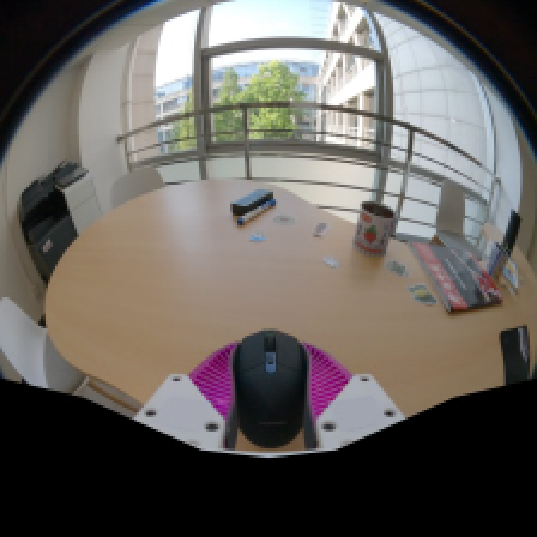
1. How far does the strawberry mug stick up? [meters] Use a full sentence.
As it sits, the strawberry mug is 0.081m tall.
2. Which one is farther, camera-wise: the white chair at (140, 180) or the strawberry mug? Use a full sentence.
Of the white chair at (140, 180) and the strawberry mug, the more remote from the camera is the white chair.
